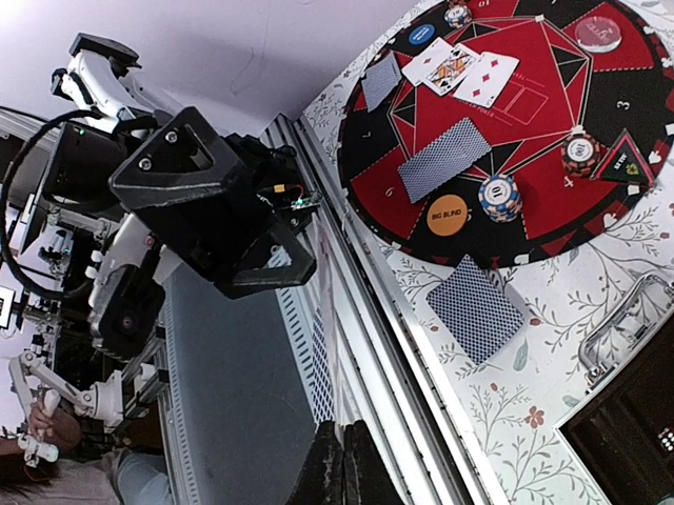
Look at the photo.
To push the dealt card at column 482, row 84 off the nearer of the photo's left and right edges, which side of it do I poke, left or right?
Left
Pulling the dealt card at column 482, row 84 to centre it in the picture: is the leading edge its right or left side?
Left
